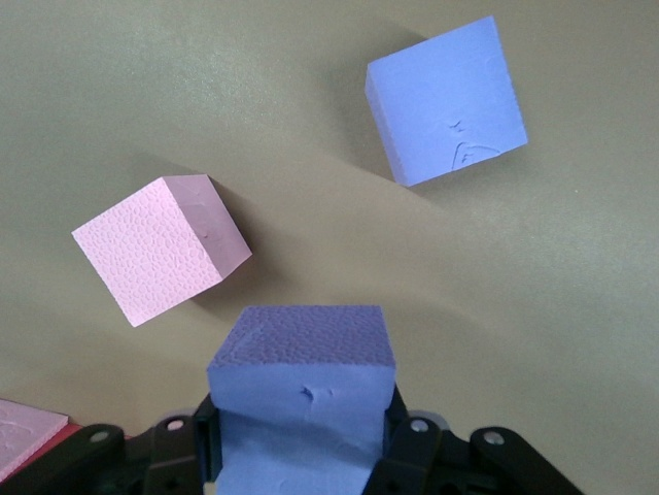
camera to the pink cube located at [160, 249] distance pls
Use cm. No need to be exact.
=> around 21cm
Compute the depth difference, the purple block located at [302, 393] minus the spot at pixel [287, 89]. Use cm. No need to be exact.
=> around -12cm
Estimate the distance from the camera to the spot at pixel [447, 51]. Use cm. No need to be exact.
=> around 18cm
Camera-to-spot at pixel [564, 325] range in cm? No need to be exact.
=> around 27cm
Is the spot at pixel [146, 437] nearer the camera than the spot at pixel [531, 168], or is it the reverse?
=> the spot at pixel [146, 437]
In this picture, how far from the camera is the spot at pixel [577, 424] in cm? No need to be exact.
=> around 28cm
